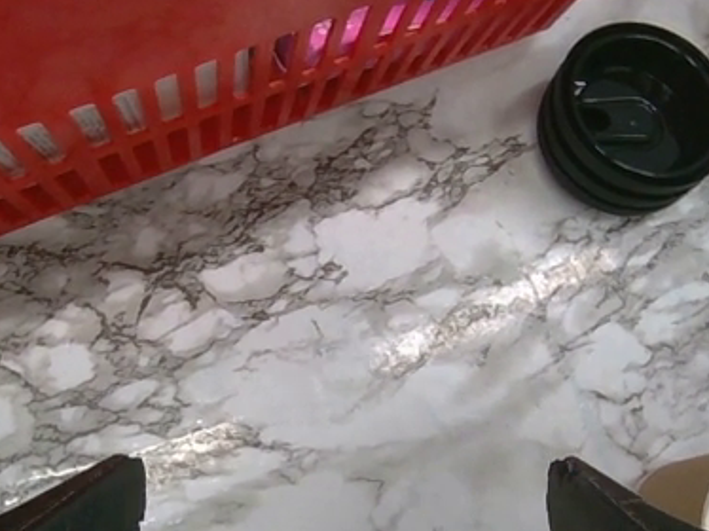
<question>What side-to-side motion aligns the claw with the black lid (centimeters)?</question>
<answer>right by 13.8</answer>
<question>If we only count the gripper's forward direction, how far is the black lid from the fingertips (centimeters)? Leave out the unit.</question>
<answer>25.3</answer>
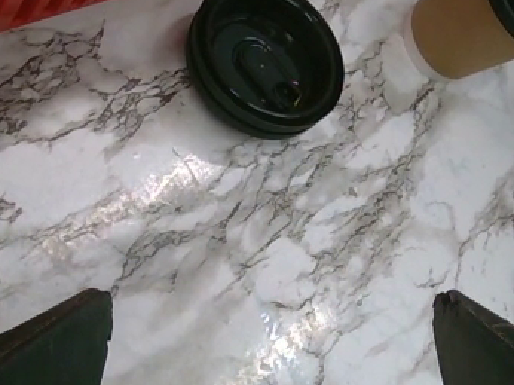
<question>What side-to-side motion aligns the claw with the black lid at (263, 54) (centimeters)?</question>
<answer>left by 1.2</answer>
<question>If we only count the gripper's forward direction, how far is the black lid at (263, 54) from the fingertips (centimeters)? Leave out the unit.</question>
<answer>21.1</answer>
